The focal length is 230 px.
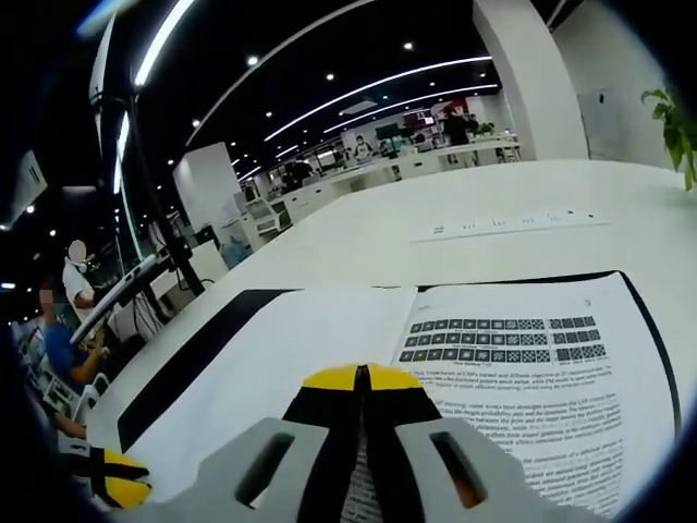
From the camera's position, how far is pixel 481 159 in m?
3.615

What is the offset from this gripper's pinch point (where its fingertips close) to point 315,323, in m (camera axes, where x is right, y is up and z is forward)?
(-0.041, 0.013, 0.071)

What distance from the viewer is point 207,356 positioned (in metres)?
0.206

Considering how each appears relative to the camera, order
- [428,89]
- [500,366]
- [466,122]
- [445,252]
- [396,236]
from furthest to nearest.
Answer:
[428,89] > [466,122] > [396,236] > [445,252] > [500,366]

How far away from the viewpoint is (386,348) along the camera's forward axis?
0.139 m

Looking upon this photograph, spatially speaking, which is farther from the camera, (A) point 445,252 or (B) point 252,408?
(A) point 445,252

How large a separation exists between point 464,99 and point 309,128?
426.1 centimetres

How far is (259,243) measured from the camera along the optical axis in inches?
125.77

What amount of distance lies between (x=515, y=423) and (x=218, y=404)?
0.645ft

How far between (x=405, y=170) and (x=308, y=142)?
4527mm

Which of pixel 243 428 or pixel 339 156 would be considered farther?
pixel 339 156

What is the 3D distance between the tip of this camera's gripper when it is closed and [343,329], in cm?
5.2

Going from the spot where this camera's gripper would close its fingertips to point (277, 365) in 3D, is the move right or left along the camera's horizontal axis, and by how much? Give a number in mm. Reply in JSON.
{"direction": "left", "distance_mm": 67}

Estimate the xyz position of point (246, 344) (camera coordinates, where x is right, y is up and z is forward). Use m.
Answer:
(-0.112, -0.077, 0.203)

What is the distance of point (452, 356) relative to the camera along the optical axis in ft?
0.372

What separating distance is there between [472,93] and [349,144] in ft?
12.330

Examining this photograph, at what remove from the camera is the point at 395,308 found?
0.563ft

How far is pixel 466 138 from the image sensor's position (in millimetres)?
3332

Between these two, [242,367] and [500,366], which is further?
[242,367]

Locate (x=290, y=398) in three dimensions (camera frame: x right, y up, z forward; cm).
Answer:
(-4.3, -8.4, 12.6)

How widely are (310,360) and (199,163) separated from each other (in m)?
5.002

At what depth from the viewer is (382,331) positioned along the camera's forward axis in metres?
0.154

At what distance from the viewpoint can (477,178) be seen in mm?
525

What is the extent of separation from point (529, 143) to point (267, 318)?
2.718 metres

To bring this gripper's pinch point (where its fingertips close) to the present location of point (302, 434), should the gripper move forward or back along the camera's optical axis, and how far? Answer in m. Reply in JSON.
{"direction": "back", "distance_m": 0.073}

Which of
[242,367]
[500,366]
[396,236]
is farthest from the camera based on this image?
[396,236]

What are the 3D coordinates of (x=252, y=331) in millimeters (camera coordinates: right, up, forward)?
(-114, -69, 223)
